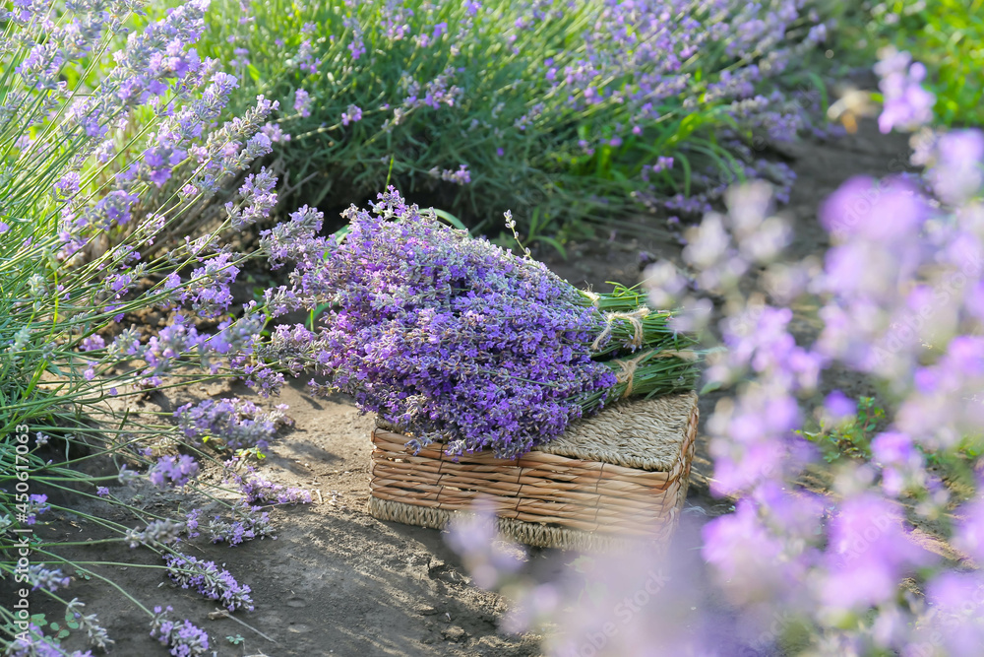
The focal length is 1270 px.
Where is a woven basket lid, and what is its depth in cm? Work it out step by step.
Position in the image: (631, 433)
Edges: (538, 449), (690, 420)
Apparent size = sqrt((690 - 538)^2 + (449 - 420)^2) = 155 px
Actual size: about 15.0 cm
Depth = focal length * actual size / apparent size = 1270 * 15.0 / 155 = 122.9 cm
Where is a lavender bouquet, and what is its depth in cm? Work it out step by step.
Position in the image: (465, 333)
Edges: (268, 247), (690, 386)
Apparent size = sqrt((690 - 268)^2 + (386 - 247)^2) = 444 px
Actual size: about 42.5 cm
Depth = focal length * actual size / apparent size = 1270 * 42.5 / 444 = 121.6 cm
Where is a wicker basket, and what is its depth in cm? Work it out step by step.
Position in the image: (555, 479)
Edges: (369, 499), (688, 467)
Apparent size = sqrt((688 - 369)^2 + (499 - 467)^2) = 321 px
Actual size: about 30.7 cm
Depth = focal length * actual size / apparent size = 1270 * 30.7 / 321 = 121.5 cm
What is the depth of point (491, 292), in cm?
124.0
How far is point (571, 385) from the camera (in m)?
1.212
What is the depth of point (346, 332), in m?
1.229
